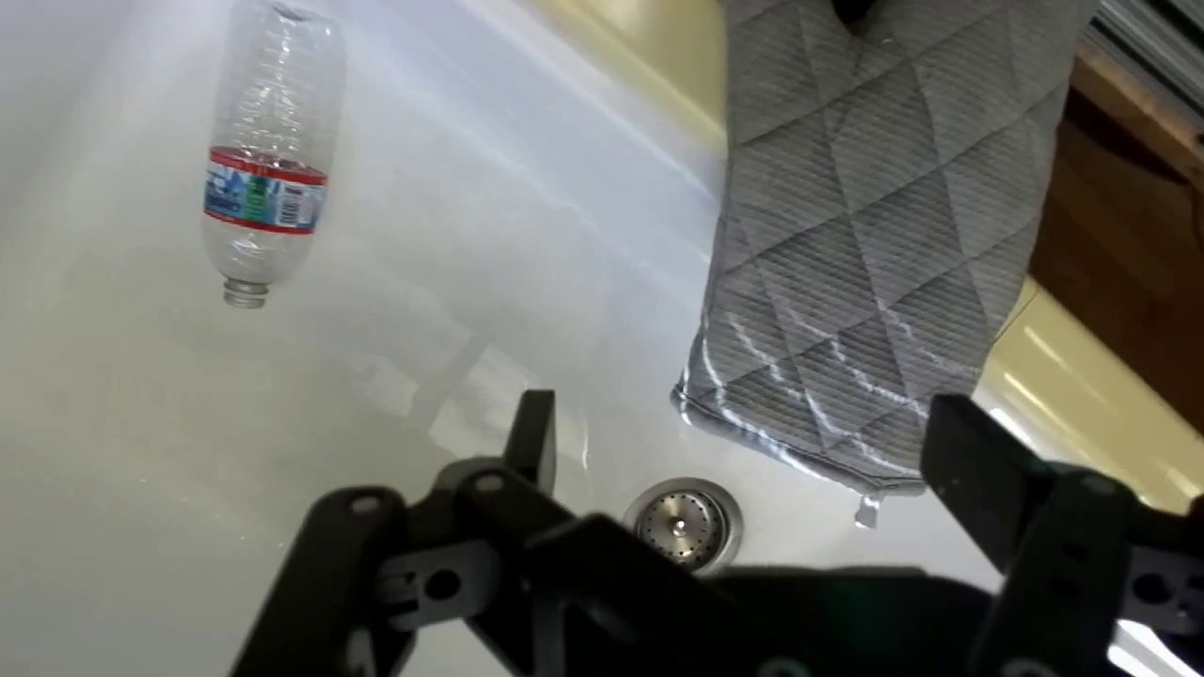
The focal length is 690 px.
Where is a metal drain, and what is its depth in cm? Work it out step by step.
Position in the image: (683, 527)
Edge pixels: (648, 489), (736, 551)
Size in pixels = √((736 − 648)² + (551 − 489)²) = 108 px
True size ≈ 10.0 cm
Distance = focal length × true size ÷ size in pixels = 690 × 10.0 ÷ 108 = 63.9 cm
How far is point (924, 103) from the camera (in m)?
0.309
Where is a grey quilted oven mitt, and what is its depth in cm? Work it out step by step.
Position in the image: (864, 208)
Edge pixels: (717, 228), (1026, 269)
Size in pixels = √((1026 − 717)² + (269 − 228)²) = 312 px
True size ≈ 15.4 cm
Distance = focal length × true size ÷ size in pixels = 690 × 15.4 ÷ 312 = 34.1 cm
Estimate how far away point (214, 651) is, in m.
0.584
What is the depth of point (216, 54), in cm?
46.0
